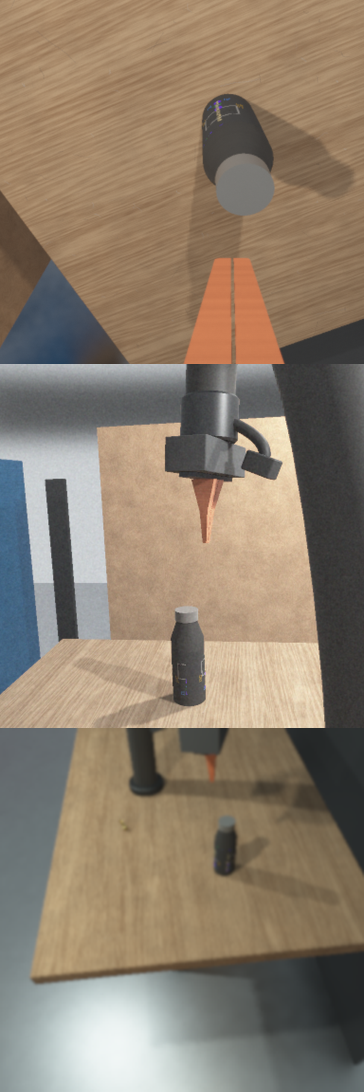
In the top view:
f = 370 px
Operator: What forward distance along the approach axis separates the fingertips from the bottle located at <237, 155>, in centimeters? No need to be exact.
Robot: 10 centimeters
